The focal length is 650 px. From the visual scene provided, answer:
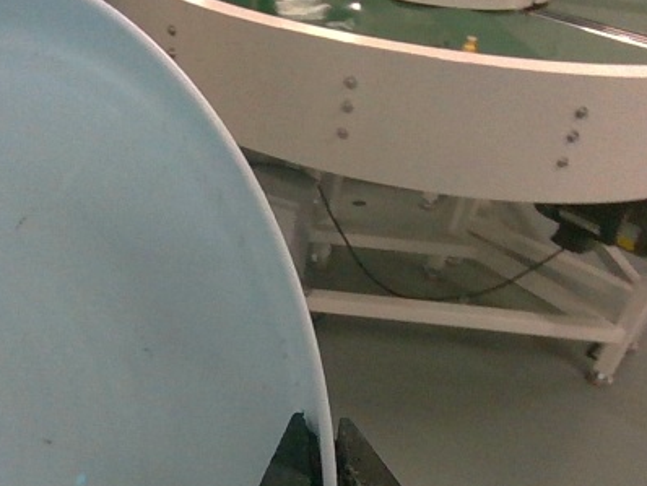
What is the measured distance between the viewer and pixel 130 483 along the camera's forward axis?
109 mm

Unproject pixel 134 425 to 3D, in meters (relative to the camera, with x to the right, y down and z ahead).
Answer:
(-0.034, 0.032, 0.110)

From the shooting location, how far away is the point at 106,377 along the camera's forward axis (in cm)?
11.4

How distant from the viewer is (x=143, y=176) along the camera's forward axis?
112 millimetres

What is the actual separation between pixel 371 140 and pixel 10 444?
1064 millimetres

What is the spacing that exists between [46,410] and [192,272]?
4.2 cm

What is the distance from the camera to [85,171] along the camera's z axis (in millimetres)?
118

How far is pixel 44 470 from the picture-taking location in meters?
0.12

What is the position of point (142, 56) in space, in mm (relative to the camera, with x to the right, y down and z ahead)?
(-31, -31, 108)

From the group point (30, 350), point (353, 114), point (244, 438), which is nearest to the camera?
point (244, 438)

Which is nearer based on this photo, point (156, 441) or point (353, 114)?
point (156, 441)

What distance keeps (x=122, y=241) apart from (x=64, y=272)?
0.01 metres

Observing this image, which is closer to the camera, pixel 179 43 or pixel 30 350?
pixel 30 350

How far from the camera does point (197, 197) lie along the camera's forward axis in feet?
0.35

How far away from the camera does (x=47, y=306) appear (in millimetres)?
120

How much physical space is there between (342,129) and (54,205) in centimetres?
105.3

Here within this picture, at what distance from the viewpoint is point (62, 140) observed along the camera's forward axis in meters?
0.12

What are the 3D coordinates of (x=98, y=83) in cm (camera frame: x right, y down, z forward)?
(-4.1, -2.9, 11.6)

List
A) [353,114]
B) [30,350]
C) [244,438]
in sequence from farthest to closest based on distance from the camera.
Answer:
[353,114]
[30,350]
[244,438]

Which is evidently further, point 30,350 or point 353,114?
point 353,114

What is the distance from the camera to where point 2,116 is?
0.13 metres

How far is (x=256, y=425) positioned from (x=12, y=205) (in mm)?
68
